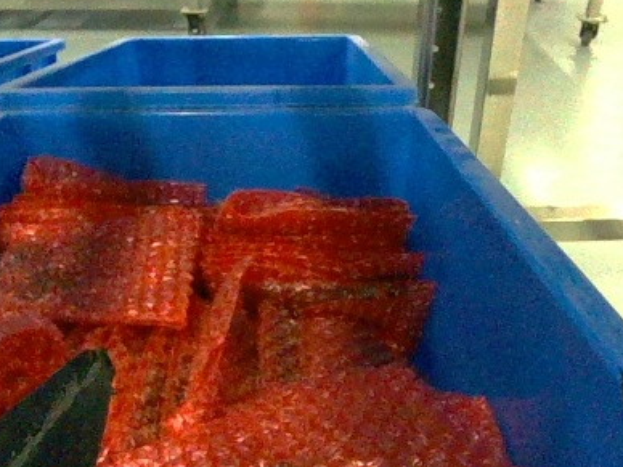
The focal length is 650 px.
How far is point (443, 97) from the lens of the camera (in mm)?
800

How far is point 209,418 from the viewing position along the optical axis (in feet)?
0.94

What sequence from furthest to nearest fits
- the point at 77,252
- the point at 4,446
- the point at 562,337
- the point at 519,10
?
the point at 519,10
the point at 77,252
the point at 562,337
the point at 4,446

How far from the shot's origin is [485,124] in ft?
2.60

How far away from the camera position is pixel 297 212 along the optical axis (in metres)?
0.43

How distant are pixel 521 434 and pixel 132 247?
26.1 cm

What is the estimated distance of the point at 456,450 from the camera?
249 millimetres

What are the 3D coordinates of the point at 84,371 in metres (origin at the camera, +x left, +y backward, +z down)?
(0.032, -0.090, 0.019)

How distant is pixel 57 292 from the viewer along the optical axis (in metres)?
0.38

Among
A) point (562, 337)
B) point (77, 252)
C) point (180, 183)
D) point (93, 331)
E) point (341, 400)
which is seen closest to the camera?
point (562, 337)

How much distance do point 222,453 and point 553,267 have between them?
0.15 metres

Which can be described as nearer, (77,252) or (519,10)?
(77,252)

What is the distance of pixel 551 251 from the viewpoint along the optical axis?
10.72 inches

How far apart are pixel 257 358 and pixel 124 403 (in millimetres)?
78

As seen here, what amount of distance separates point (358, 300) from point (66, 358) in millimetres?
183

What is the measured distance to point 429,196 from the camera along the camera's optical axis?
0.43 metres

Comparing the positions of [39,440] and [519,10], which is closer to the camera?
[39,440]

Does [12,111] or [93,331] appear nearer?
[93,331]

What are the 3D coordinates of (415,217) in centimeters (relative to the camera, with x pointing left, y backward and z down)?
(-7.4, -46.5, -1.2)

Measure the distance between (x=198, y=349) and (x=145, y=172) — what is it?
228 millimetres

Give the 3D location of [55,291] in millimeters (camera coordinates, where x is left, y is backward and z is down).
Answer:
(154, -386, 35)

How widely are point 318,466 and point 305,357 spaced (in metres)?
0.12

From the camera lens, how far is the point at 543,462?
247 millimetres
